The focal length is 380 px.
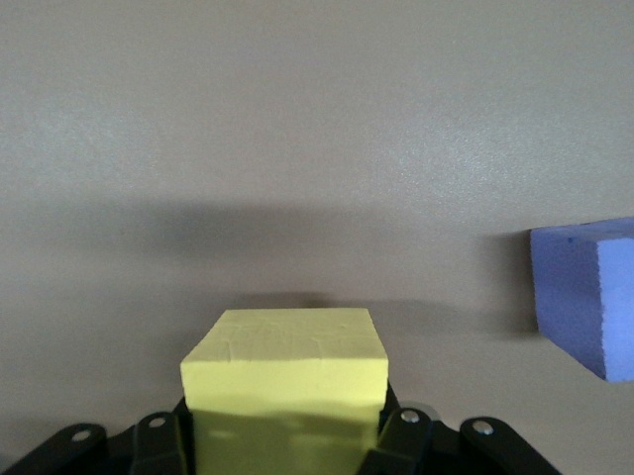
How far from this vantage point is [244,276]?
220 millimetres

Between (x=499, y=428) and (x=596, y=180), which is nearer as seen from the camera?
(x=499, y=428)

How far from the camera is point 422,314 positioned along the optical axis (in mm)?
214

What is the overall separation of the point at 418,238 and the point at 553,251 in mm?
64

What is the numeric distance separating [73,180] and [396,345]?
0.21 meters

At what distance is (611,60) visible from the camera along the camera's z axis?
19.4 cm

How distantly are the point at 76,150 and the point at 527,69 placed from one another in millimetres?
252

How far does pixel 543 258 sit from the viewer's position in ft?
0.62

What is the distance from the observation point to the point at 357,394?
0.384 ft

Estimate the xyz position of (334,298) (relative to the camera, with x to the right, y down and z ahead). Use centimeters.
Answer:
(0.8, 3.4, 21.7)

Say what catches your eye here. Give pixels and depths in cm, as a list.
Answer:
- yellow block (287, 391): 11.7 cm

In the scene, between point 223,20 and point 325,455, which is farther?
point 223,20

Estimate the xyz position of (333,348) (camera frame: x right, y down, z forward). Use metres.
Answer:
(0.004, 0.036, 0.124)

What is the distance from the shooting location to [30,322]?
0.23 m

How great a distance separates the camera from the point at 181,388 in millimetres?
230

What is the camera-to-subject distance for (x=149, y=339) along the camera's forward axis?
229mm

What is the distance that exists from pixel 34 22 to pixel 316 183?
0.602 ft
